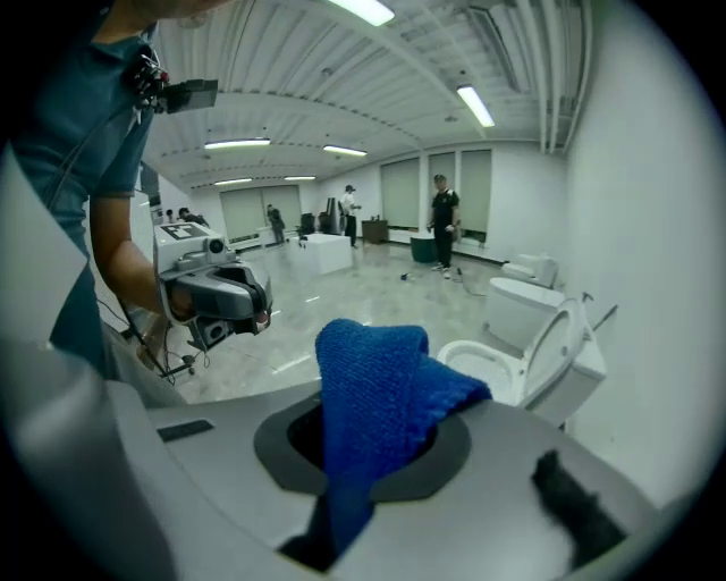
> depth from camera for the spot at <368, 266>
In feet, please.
10.2
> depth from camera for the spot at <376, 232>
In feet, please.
15.6
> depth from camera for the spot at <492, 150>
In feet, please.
8.0
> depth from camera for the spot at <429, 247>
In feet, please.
10.1
